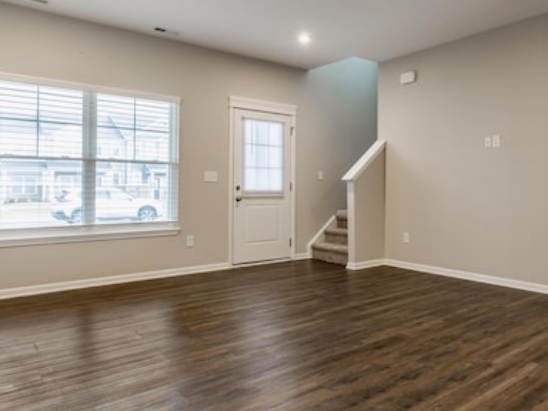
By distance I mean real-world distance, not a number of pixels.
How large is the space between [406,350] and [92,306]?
8.83 ft

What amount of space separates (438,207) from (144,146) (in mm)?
3437

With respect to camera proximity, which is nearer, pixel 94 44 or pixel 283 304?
pixel 283 304

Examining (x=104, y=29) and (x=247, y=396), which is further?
(x=104, y=29)

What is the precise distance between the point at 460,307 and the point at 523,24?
2.88 m

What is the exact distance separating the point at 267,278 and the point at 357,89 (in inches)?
138

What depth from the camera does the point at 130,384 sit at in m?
2.42

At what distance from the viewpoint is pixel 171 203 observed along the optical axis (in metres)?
5.23

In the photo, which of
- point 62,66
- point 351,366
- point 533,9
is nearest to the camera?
point 351,366

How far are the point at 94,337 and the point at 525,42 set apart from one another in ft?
15.0

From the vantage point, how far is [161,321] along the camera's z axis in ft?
11.4

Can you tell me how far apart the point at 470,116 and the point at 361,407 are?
3681mm

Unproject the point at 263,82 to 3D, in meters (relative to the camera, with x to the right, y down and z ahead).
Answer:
(-0.12, -1.66, 5.81)

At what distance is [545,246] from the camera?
3.95m

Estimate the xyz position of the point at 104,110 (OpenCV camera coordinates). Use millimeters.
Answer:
(-1749, -1009, 4784)

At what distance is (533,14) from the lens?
393 centimetres

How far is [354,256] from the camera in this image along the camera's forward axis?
213 inches

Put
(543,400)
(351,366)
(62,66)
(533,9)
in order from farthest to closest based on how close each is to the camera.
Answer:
(62,66), (533,9), (351,366), (543,400)

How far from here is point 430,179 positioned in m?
5.08

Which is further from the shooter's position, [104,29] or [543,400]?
[104,29]

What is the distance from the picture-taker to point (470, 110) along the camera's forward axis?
15.2 ft

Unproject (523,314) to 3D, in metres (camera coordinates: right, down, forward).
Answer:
(2.00, 0.87, 3.34)

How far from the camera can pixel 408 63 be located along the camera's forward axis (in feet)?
17.4
